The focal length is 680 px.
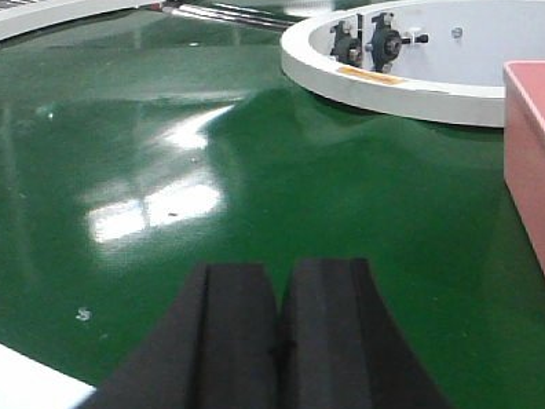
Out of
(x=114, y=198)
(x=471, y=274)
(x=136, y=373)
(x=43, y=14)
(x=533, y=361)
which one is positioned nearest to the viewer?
(x=136, y=373)

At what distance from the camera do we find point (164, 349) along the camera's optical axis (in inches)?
3.41

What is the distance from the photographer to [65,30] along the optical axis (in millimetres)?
1129

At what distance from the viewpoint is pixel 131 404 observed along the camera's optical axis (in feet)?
0.25

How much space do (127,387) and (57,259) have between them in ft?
1.35

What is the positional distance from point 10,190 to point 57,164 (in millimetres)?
58

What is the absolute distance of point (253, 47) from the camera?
995 millimetres

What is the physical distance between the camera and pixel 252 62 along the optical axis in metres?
0.92

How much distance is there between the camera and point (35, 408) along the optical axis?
29.7cm

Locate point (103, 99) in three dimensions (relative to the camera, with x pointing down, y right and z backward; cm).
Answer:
(-12.2, -19.7, -78.9)

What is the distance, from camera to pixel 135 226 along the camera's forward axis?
1.669 ft

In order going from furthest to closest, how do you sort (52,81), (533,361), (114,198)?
(52,81) → (114,198) → (533,361)

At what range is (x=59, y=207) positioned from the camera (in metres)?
0.54

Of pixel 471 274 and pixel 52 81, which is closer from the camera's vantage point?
pixel 471 274

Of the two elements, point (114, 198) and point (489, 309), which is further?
point (114, 198)

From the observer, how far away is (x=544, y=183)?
0.42 m

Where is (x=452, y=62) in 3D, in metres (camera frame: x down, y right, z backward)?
(-0.243, 0.309, -1.147)

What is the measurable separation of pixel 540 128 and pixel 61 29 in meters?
0.93

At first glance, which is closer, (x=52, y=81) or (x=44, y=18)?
(x=52, y=81)

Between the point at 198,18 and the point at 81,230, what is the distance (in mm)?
772

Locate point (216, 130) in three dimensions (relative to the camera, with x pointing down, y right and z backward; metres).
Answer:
(-0.076, -0.057, -0.688)

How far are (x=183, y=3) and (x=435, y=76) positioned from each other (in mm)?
520
